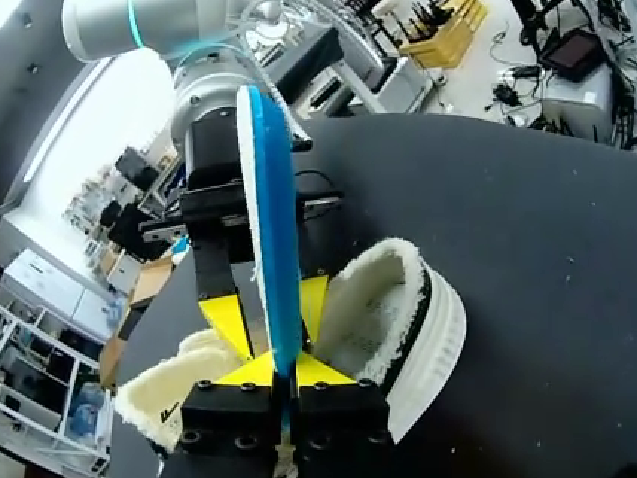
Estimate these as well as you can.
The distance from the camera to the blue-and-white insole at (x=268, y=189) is 0.069 meters.
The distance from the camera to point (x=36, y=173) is 3.176 meters.
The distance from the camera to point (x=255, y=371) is 0.096 meters.
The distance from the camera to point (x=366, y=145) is 0.345 meters.
